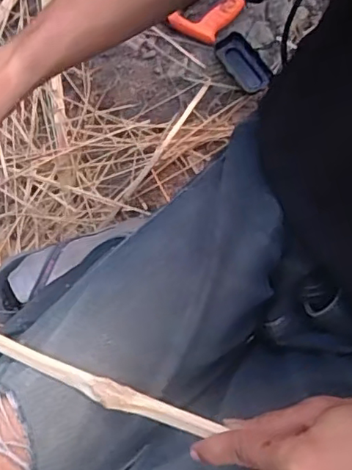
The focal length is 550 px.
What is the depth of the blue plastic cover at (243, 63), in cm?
88.1
